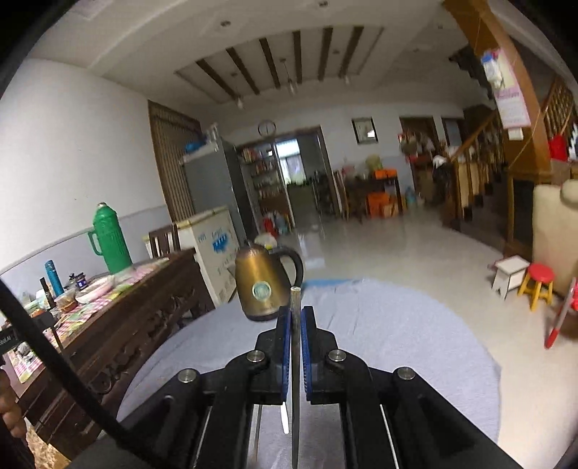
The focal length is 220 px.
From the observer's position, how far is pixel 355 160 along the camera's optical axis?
4.155 metres

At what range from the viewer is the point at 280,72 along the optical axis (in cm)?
258.7

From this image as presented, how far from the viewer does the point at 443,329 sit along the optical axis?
390mm

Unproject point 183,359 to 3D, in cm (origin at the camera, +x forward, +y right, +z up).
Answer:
(50.9, -30.1, -28.8)

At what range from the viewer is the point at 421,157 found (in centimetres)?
393.3

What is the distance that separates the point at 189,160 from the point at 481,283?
3.571 meters

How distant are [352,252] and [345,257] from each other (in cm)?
14.5

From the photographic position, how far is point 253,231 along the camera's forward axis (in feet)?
10.976

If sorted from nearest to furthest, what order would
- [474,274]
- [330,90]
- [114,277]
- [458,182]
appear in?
[114,277], [474,274], [458,182], [330,90]

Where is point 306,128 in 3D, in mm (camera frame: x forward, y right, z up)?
(4022, 283, 2580)

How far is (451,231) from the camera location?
2445 millimetres

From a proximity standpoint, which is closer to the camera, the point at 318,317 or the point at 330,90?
the point at 318,317

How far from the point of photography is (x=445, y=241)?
2200 mm

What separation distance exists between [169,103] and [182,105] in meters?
0.354

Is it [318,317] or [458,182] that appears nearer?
[318,317]

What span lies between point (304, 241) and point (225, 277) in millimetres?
1738

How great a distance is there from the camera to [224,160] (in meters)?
2.625
